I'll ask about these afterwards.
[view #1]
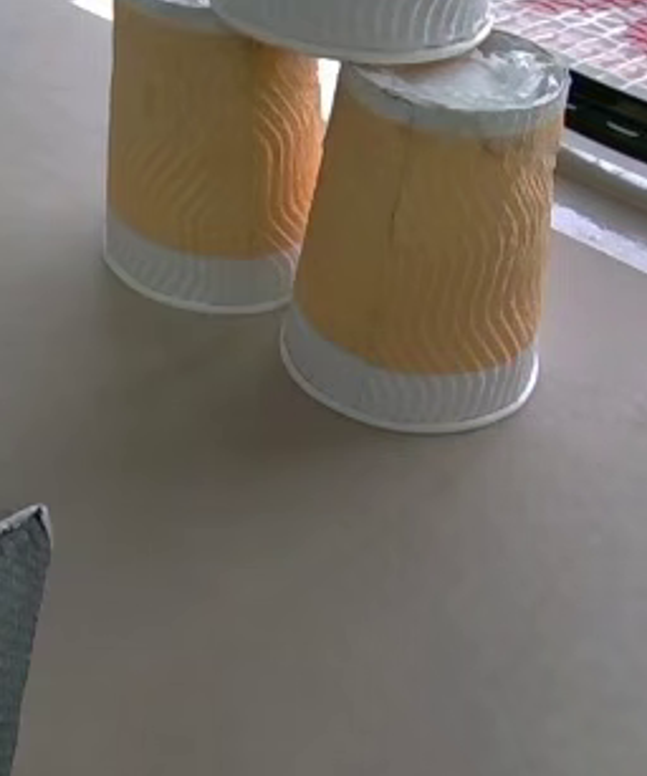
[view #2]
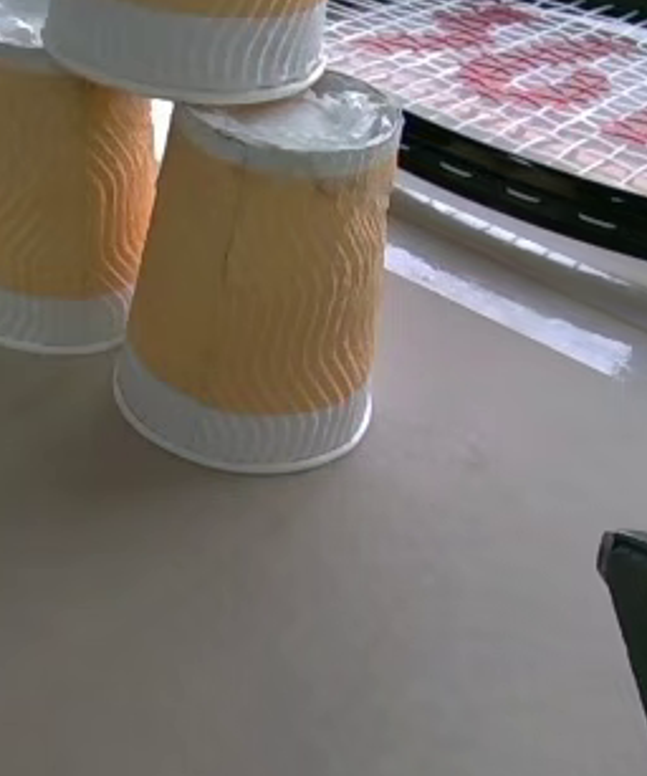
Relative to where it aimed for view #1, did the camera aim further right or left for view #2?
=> right
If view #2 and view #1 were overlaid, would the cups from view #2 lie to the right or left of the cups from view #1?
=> left
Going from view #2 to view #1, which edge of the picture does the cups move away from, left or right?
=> left
